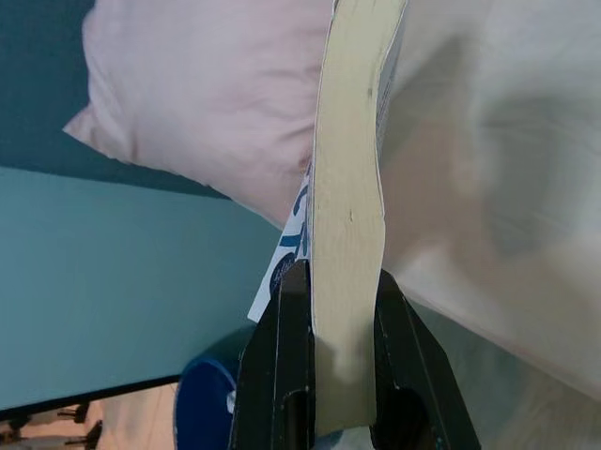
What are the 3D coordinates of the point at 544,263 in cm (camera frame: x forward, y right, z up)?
(21.9, 14.1, -2.5)

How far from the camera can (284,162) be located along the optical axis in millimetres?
357

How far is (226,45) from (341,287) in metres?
0.290

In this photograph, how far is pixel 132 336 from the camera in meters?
0.812

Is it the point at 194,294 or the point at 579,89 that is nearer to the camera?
the point at 579,89

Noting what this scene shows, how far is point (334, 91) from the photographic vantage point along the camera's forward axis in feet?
0.256

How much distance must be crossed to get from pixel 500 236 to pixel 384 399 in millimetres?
194

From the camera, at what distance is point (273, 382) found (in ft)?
0.209

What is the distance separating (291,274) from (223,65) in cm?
27.7

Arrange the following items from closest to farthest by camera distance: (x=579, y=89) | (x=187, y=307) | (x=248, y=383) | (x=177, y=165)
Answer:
(x=248, y=383) < (x=579, y=89) < (x=177, y=165) < (x=187, y=307)

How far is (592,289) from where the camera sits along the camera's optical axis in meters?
0.207

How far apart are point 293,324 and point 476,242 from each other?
20.7cm

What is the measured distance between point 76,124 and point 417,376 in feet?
1.656

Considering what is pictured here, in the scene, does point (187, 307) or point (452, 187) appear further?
point (187, 307)

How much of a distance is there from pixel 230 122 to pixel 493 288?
0.784ft

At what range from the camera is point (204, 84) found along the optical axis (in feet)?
1.057

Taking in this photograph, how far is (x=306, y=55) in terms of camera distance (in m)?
0.324

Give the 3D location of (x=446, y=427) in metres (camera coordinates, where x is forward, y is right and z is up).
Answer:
(0.061, 0.023, -0.033)

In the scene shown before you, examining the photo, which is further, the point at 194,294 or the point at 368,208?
the point at 194,294

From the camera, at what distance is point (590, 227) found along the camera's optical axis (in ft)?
0.679

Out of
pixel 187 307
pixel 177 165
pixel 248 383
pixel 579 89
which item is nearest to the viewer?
pixel 248 383

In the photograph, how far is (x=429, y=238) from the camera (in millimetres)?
263

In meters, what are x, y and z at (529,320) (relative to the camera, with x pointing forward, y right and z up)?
(0.228, 0.138, -0.060)
